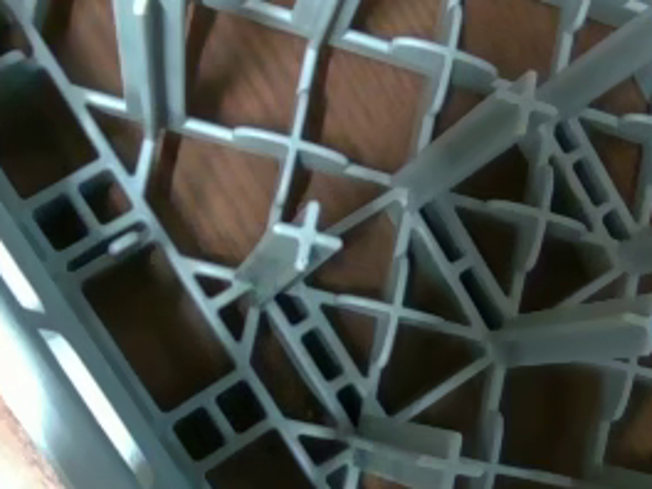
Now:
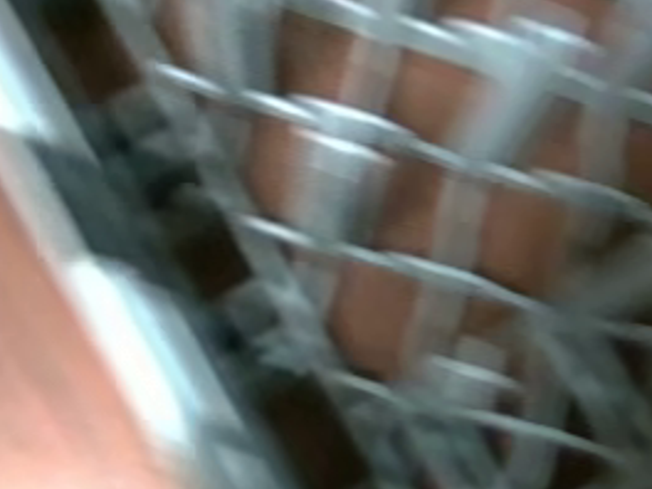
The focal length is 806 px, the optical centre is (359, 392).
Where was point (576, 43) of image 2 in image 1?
out of view
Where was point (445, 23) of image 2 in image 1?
out of view
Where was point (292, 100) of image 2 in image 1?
out of view
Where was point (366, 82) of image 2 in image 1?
out of view
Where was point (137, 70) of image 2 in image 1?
out of view
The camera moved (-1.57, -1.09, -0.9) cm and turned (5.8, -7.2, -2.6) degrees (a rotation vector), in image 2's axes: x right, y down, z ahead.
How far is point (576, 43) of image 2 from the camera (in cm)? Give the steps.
Match in image 1: out of view, so can't triangulate
Estimated depth ≈ 25.4 cm
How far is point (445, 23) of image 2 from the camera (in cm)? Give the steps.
Match in image 1: out of view, so can't triangulate
Estimated depth ≈ 25.5 cm
